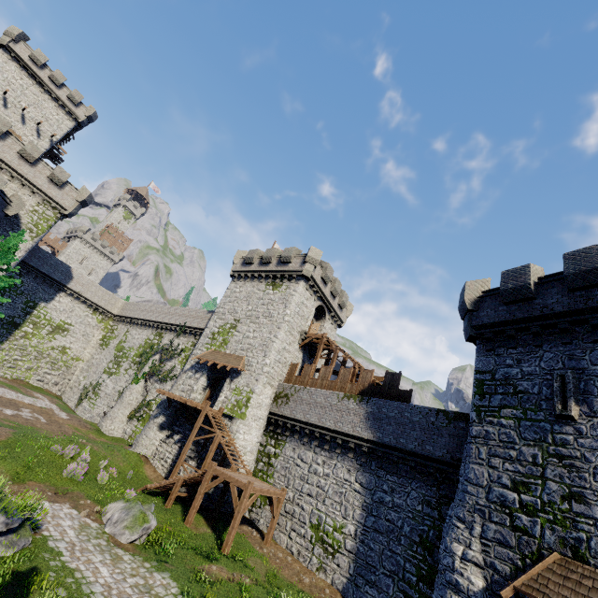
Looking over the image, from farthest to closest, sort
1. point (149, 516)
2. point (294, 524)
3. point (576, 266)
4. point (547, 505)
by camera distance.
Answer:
point (294, 524), point (149, 516), point (576, 266), point (547, 505)

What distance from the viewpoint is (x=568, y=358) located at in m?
11.9

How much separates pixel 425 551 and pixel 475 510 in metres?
4.28

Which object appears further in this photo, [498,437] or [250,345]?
[250,345]

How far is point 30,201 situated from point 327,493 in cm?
4060

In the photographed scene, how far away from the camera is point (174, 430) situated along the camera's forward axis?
2612 centimetres

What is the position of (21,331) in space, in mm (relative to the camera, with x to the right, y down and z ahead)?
(-35735, 4144, 38438)

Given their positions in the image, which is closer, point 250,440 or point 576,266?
point 576,266

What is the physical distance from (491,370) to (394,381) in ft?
22.6

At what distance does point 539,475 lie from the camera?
35.3 ft

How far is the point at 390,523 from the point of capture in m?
15.6

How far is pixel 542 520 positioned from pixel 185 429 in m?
24.1

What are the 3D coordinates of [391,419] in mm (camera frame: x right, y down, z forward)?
(5579, 7278, 18125)

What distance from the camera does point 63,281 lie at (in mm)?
41500

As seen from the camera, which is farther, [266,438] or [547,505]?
[266,438]

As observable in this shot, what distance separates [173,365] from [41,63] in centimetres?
4432

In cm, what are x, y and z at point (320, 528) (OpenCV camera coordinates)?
(130, 1359, 1772)

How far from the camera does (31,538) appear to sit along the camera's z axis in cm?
1024

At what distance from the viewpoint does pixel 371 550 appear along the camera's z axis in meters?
15.5

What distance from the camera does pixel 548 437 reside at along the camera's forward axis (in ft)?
36.4

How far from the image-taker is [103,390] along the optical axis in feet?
126

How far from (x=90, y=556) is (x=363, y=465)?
1364cm

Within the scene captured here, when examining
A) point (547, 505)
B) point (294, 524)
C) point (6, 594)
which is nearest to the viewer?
point (6, 594)
